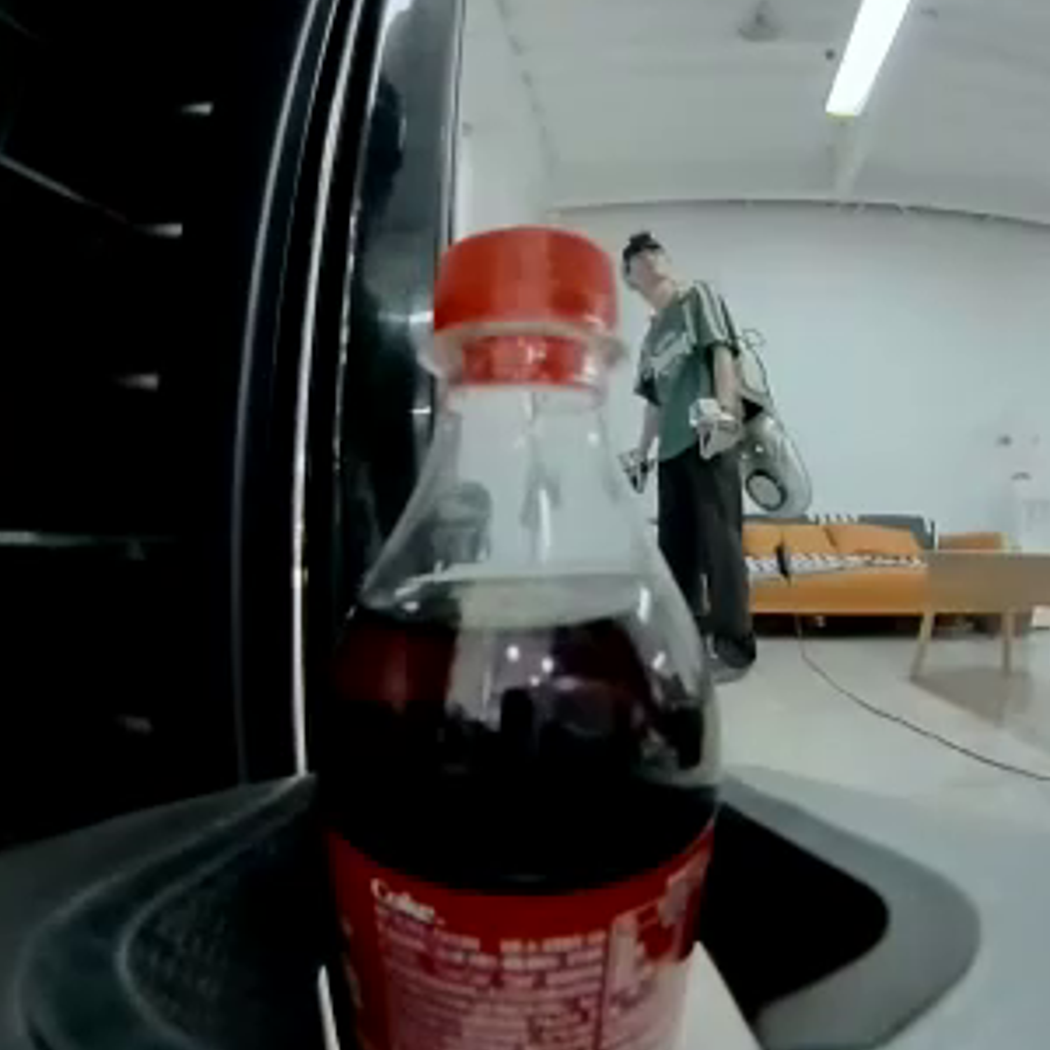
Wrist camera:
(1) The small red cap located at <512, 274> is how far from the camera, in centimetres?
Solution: around 9.9 cm
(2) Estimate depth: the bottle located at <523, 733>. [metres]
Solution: around 0.083 m
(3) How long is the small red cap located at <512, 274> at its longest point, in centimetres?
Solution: around 3.6 cm
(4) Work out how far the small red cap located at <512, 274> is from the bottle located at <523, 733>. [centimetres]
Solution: around 8.6 cm
